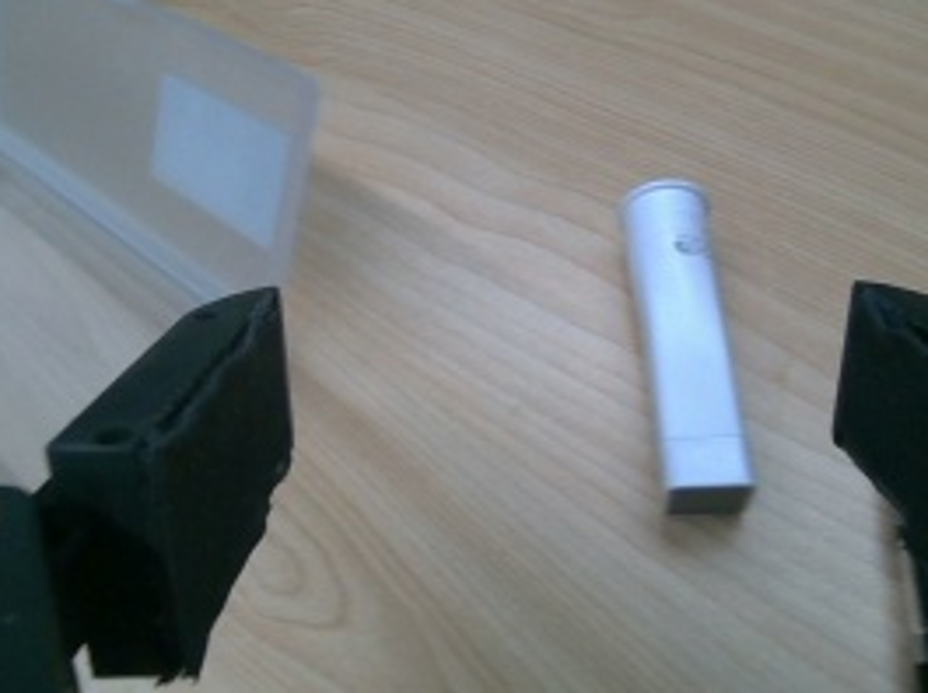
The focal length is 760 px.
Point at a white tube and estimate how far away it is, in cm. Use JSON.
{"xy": [698, 421], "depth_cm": 17.4}
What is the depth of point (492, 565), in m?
0.179
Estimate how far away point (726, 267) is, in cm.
22.6
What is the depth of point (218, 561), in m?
0.073
